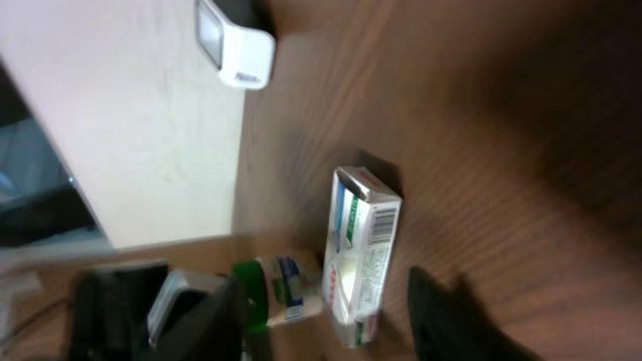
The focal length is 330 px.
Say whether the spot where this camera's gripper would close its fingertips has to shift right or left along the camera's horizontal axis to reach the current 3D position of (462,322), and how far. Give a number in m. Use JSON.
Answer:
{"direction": "right", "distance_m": 0.029}

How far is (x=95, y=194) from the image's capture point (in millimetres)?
761

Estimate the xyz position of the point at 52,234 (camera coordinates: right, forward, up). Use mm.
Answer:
(-744, 902, -155)

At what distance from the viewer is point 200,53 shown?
54.0 centimetres

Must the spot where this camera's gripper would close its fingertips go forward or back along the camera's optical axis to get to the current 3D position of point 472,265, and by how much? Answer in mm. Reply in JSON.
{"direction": "forward", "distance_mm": 55}

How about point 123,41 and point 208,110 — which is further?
point 208,110

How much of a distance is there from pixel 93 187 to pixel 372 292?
75.4 cm

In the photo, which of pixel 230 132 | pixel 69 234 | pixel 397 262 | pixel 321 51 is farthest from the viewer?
pixel 69 234

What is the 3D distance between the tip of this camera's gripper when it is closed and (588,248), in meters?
0.089

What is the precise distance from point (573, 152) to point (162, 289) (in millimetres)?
247

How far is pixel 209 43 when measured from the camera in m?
0.442

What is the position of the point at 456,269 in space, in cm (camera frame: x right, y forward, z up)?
(6.8, 15.9, -4.4)

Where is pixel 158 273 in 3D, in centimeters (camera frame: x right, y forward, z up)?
(-12.7, 25.9, -7.5)

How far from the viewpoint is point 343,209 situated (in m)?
0.210

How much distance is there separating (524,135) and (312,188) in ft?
0.756

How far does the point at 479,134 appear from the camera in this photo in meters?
0.140

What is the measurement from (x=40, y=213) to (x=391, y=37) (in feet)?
3.246

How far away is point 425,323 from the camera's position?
0.268 feet

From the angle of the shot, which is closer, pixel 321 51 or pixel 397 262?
pixel 397 262

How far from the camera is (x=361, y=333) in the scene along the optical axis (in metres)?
0.235

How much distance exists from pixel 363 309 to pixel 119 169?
688 mm

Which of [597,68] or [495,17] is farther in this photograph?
[495,17]

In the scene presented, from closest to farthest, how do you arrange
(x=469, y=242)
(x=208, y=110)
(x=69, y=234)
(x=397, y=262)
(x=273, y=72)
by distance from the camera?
(x=469, y=242)
(x=397, y=262)
(x=273, y=72)
(x=208, y=110)
(x=69, y=234)

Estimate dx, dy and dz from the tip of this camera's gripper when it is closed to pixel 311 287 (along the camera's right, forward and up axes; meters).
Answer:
(-0.006, 0.216, -0.069)

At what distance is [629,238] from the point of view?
0.311 feet

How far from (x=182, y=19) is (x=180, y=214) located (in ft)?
1.934

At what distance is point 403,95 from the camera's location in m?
0.186
